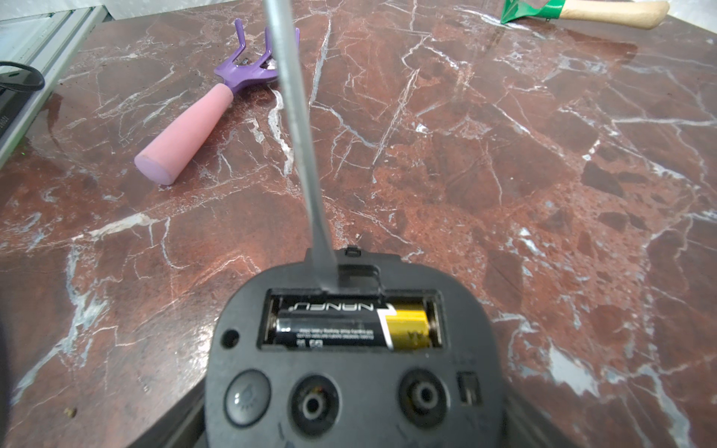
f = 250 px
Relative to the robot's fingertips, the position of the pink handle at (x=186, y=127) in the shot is higher.
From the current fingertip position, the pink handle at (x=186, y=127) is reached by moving 12.9 centimetres left, 6.5 centimetres up and 14.2 centimetres forward.
